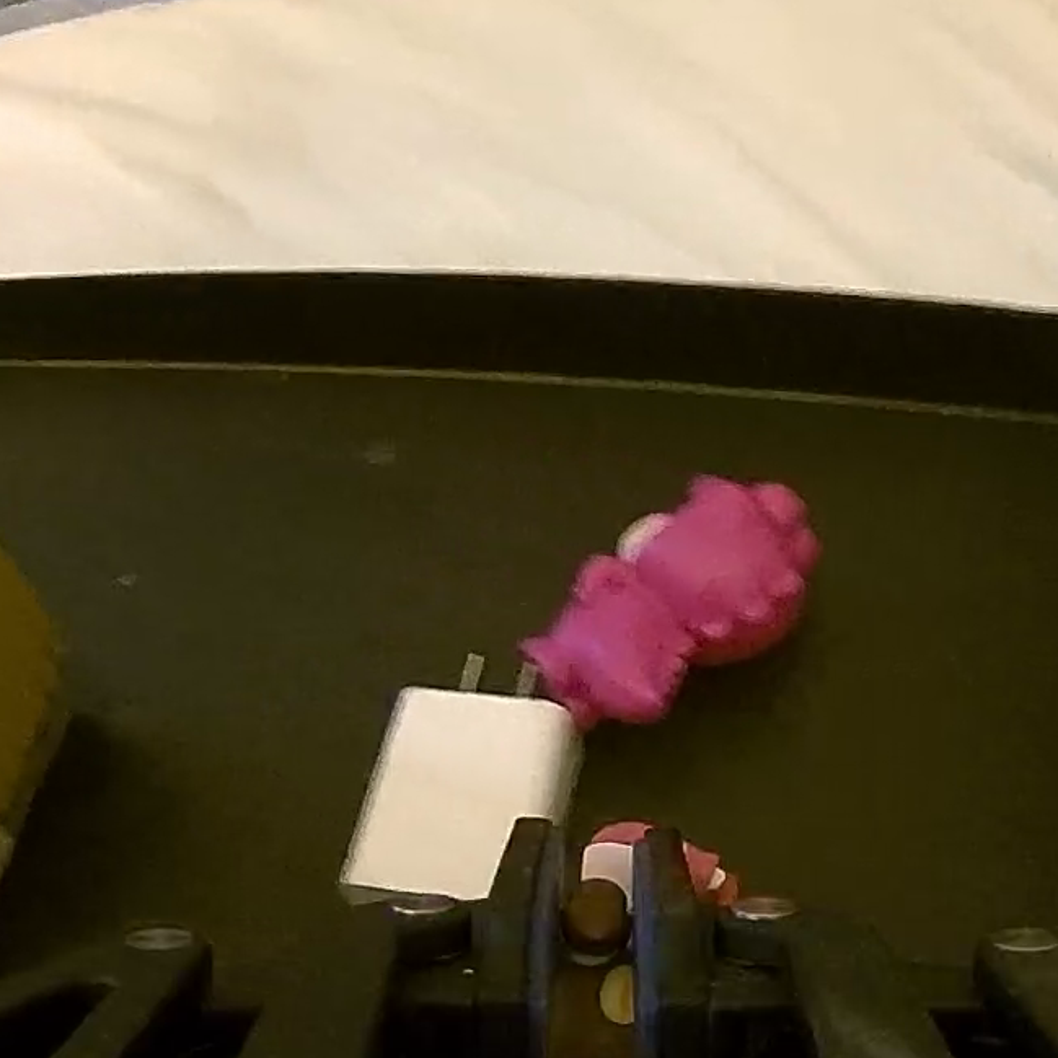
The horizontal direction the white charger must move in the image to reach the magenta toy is right.
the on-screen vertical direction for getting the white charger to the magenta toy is up
